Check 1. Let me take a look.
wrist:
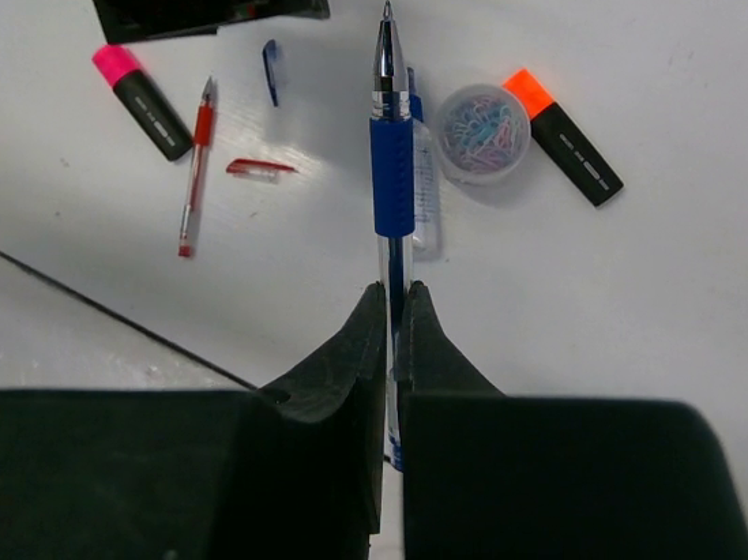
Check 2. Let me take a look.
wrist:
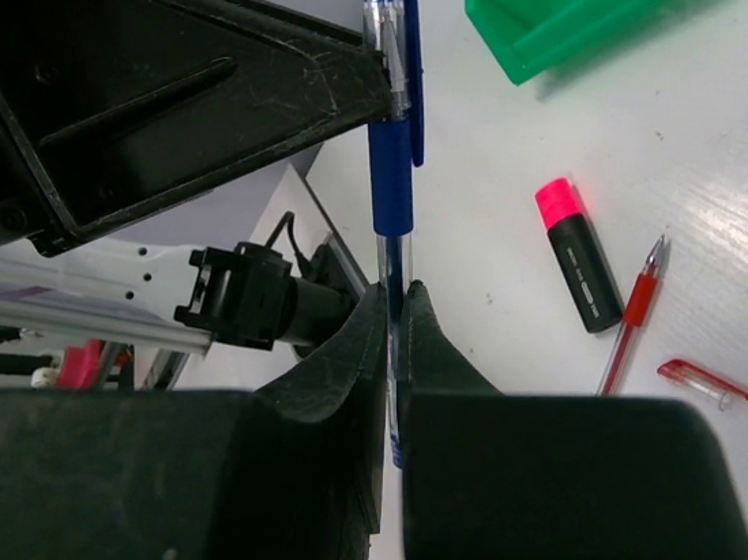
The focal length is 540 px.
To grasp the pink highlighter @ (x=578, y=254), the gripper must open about 27 millimeters.
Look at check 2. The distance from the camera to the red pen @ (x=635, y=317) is 297 millimeters.
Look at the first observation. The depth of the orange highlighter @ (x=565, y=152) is 355 millimeters.
